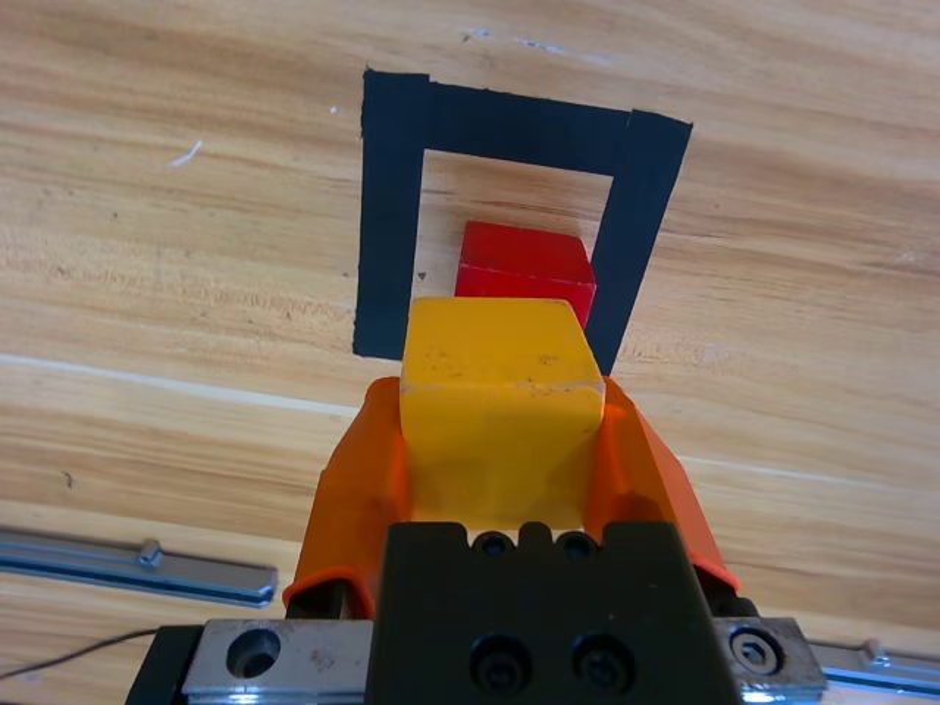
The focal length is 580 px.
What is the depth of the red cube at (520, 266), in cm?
16.9
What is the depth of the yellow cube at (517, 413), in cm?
11.9
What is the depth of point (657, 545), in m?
0.079
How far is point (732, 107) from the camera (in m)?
0.174
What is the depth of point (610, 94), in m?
0.174
